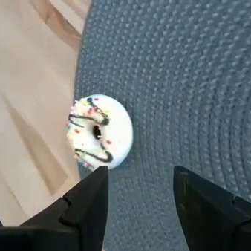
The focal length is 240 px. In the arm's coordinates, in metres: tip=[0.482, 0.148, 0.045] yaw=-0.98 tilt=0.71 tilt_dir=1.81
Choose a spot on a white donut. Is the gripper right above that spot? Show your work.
White donut: at (99, 132)
Going straight down, the gripper lands at: (182, 158)
Error right in the image ~ -0.063 m
Error up in the image ~ 0.011 m
Image right, in the arm's axes = (cos(yaw), sin(yaw)) = (cos(-0.98), sin(-0.98)) = (0.557, -0.830)
Image up, in the arm's axes = (-sin(yaw), cos(yaw)) = (0.830, 0.557)
Move = error right * image right + error up * image up = -0.063 * (0.557, -0.830) + 0.011 * (0.830, 0.557) = (-0.026, 0.058) m
New position = tip + move = (0.482, 0.148) + (-0.026, 0.058) = (0.456, 0.206) m
Length of the move = sqrt((-0.026)**2 + 0.058**2) = 0.064 m
Lined up (within 0.02 m)? 0.064 >= 0.02, so no
